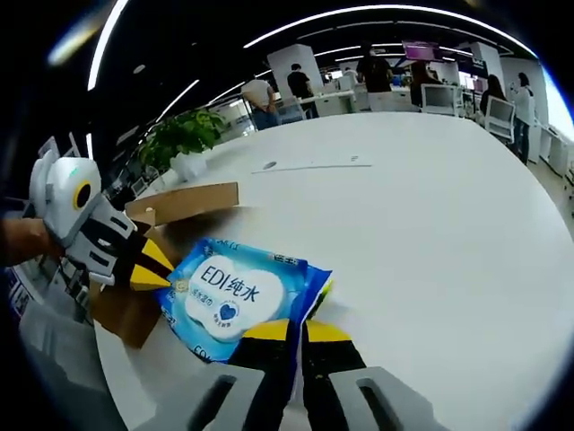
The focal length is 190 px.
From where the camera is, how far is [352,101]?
2.58 metres

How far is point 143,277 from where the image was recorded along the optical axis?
14.0 centimetres

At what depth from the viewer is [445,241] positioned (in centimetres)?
15.5

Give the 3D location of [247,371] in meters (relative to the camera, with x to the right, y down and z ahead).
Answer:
(-0.016, 0.049, 0.051)

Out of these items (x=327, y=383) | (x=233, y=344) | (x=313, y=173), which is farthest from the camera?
(x=313, y=173)

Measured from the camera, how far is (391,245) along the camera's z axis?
178 millimetres

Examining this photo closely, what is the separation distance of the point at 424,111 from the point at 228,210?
2.40m

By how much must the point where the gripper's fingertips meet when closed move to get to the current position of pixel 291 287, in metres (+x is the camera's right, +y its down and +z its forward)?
(-0.014, -0.012, 0.014)

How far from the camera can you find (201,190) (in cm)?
24.4

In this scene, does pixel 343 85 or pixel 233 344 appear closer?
pixel 233 344

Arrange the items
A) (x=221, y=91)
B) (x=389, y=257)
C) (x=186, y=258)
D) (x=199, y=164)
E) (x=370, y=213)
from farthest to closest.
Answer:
(x=221, y=91), (x=199, y=164), (x=370, y=213), (x=186, y=258), (x=389, y=257)

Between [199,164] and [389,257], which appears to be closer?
[389,257]

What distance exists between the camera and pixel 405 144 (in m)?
0.35

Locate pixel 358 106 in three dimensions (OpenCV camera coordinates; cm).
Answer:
(96.7, -190.4, 234.3)

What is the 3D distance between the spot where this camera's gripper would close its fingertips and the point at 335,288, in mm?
45

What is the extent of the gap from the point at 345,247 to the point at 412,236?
7.5cm

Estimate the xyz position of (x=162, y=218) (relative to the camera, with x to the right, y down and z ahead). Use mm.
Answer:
(-166, -15, 196)

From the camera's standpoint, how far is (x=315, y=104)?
2704 millimetres

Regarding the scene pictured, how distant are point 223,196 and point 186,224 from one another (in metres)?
0.15

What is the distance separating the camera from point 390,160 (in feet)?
1.02

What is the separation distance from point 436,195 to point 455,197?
0.03m

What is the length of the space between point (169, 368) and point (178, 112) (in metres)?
6.74

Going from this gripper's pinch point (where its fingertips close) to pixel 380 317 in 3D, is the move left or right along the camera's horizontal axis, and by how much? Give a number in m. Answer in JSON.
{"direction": "right", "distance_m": 0.057}

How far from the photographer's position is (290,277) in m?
0.15

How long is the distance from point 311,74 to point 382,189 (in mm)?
5762

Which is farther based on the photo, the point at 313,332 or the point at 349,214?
the point at 349,214

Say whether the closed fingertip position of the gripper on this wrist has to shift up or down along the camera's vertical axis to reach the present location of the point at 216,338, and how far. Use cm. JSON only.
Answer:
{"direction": "down", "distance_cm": 2.8}
